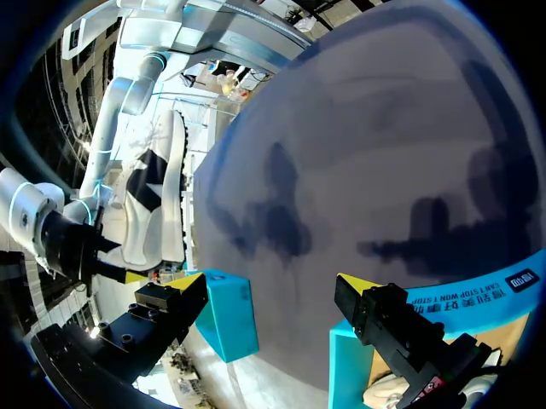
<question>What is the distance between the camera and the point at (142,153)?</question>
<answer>The camera is 0.217 meters from the point at (142,153).</answer>
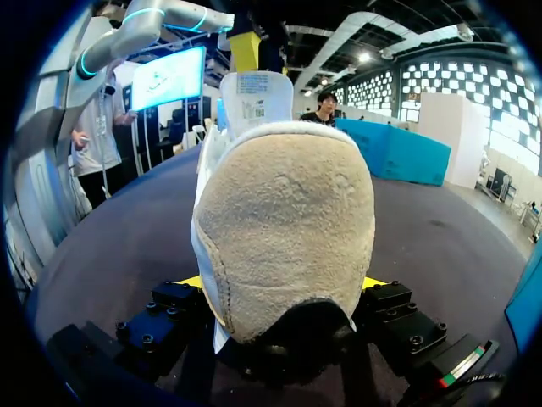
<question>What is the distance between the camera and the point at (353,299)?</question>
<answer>The camera is 0.062 meters from the point at (353,299).</answer>
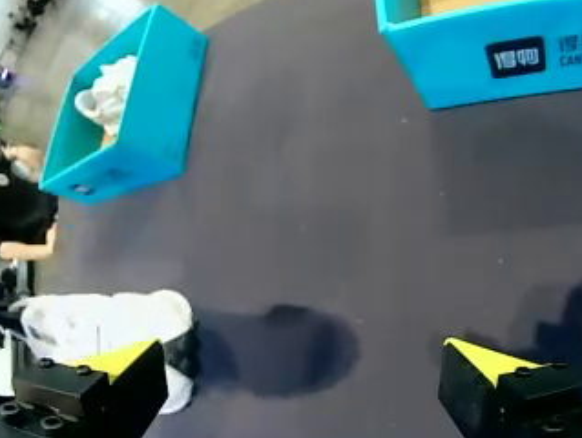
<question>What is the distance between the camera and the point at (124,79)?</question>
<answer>The camera is 0.667 meters from the point at (124,79).</answer>
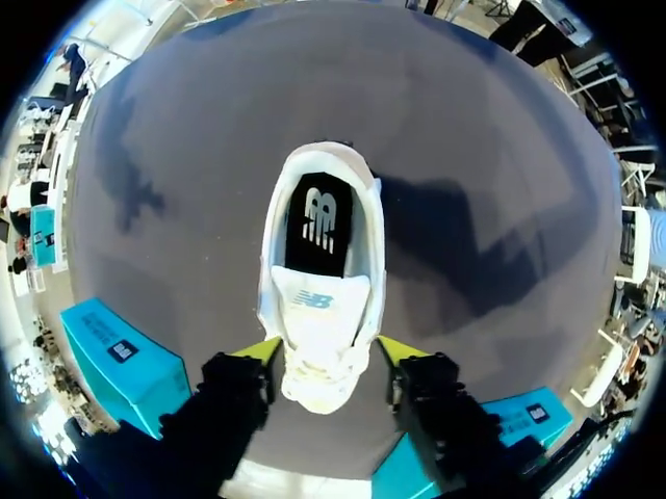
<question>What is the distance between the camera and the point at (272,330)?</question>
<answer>The camera is 0.136 meters from the point at (272,330).</answer>
